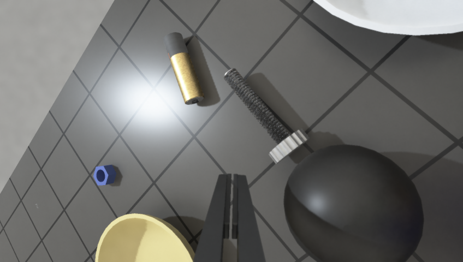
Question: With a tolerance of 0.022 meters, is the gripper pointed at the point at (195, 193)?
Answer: No.

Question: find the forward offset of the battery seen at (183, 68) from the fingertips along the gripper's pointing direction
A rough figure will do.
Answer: 0.07 meters.

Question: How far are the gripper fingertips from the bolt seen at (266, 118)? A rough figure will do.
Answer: 0.04 meters.

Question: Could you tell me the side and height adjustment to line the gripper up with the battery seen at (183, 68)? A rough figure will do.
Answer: Left 0.03 meters, up 0.04 meters.

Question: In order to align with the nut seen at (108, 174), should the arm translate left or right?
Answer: Left.

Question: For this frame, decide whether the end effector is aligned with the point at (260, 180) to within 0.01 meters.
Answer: No.

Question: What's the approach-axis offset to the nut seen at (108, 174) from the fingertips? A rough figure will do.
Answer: 0.07 meters.

